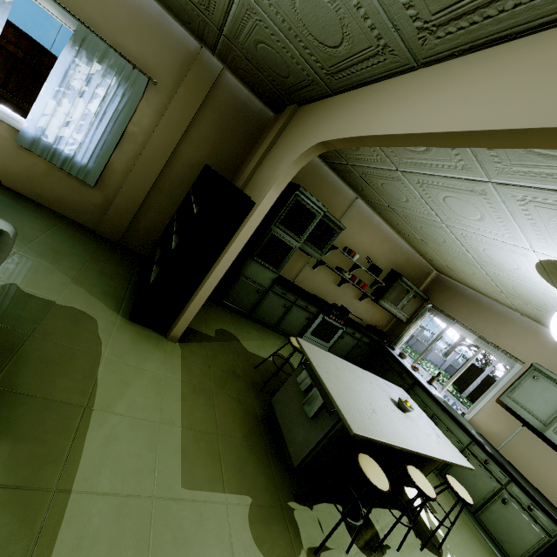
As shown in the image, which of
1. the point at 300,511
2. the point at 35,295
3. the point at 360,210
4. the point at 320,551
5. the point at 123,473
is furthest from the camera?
the point at 360,210

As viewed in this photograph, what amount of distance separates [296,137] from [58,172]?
3110mm

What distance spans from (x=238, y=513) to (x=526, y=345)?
511cm

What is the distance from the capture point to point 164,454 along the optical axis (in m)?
1.85

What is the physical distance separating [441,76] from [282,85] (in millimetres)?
2009

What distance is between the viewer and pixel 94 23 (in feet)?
10.2

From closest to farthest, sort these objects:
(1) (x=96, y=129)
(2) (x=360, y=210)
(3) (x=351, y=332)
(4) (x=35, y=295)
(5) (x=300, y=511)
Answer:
1. (5) (x=300, y=511)
2. (4) (x=35, y=295)
3. (1) (x=96, y=129)
4. (2) (x=360, y=210)
5. (3) (x=351, y=332)

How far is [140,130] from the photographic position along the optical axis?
3.64 metres

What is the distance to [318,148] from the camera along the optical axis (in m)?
2.27

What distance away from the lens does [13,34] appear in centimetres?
659

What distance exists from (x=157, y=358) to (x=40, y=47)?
29.5 ft

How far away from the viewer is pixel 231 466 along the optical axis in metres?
2.11

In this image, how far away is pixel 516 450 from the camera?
4.07m

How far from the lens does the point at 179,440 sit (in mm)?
2014

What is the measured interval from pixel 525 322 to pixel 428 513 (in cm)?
344

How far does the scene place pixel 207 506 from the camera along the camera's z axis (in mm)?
1748

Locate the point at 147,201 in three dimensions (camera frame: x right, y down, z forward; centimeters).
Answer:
(-188, -111, 401)

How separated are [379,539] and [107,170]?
5.04m

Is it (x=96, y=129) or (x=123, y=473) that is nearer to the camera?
(x=123, y=473)

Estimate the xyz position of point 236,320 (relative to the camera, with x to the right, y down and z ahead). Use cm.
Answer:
(-67, 67, 441)

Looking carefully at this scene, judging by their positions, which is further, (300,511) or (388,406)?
(388,406)

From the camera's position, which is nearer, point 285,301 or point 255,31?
point 255,31

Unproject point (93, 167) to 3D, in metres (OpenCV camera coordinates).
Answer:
(-2.41, -1.44, 3.62)
